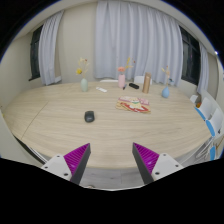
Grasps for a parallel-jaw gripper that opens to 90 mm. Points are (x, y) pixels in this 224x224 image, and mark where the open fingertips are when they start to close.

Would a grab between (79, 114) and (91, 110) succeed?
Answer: No

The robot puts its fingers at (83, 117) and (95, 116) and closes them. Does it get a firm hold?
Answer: Yes

